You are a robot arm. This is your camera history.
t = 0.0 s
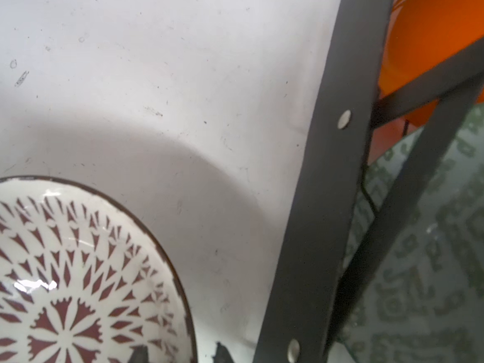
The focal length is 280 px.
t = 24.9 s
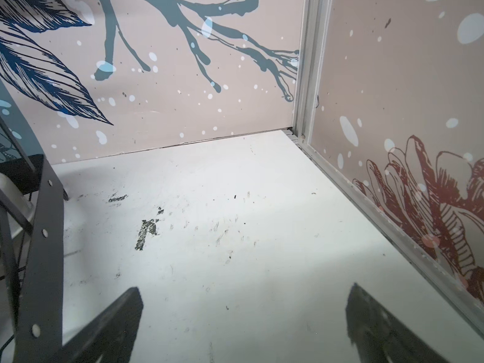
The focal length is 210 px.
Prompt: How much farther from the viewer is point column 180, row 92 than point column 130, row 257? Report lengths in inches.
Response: 7.7 in

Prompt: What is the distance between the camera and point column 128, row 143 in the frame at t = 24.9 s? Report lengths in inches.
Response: 18.2 in

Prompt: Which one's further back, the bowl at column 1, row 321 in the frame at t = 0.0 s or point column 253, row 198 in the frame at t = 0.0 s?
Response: point column 253, row 198 in the frame at t = 0.0 s

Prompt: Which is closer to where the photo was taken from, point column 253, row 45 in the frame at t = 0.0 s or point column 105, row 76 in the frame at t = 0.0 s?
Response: point column 105, row 76 in the frame at t = 0.0 s

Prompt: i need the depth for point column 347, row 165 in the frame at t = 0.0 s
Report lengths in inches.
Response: 4.9 in

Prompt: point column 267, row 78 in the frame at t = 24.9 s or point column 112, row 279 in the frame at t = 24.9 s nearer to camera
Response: point column 112, row 279 in the frame at t = 24.9 s

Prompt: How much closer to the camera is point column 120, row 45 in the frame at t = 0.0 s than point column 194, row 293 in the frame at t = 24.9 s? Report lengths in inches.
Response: 1.2 in

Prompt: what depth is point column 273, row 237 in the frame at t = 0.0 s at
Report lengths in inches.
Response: 7.2 in

